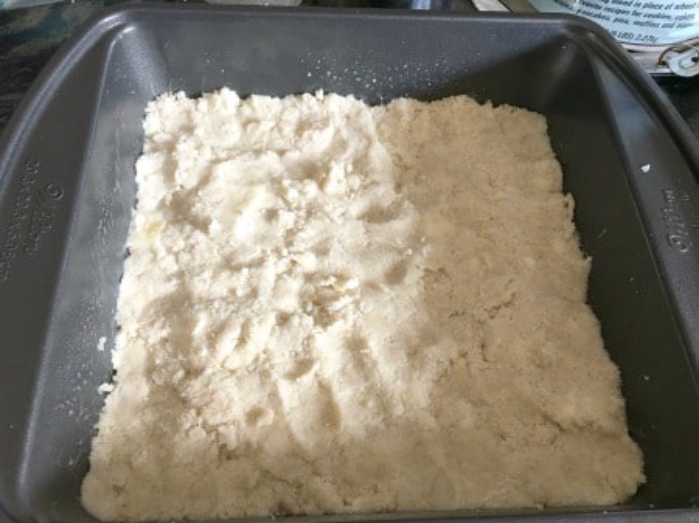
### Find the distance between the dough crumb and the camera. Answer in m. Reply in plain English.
The dough crumb sits 0.453m from the camera.

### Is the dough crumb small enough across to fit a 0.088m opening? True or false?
false

